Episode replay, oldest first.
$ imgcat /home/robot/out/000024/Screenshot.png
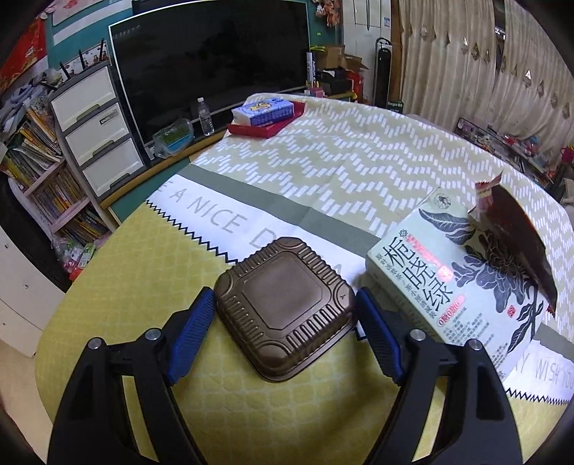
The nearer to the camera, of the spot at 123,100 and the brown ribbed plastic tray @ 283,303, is the brown ribbed plastic tray @ 283,303.
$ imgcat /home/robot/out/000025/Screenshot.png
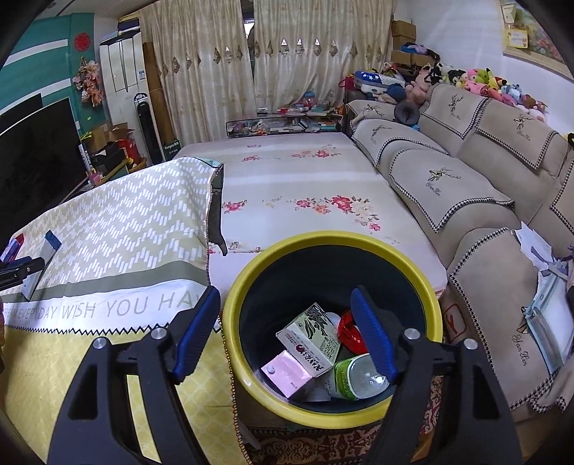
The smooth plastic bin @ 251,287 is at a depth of 246 millimetres.
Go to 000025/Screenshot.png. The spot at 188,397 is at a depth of 109 millimetres.
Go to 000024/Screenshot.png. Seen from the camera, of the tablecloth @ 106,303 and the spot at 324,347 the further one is the tablecloth @ 106,303.
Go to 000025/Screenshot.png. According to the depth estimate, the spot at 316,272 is 301 millimetres from the camera.
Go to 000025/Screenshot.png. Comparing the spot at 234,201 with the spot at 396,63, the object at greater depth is the spot at 396,63.
